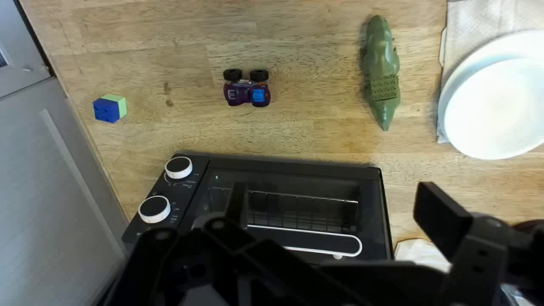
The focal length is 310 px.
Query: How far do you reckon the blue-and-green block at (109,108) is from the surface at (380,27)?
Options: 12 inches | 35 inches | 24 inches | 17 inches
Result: 17 inches
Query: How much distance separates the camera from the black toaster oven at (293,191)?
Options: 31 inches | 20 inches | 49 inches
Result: 20 inches
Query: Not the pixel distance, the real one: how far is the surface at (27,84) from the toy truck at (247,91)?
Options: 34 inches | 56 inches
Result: 56 inches
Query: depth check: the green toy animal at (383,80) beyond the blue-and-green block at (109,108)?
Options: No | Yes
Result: No
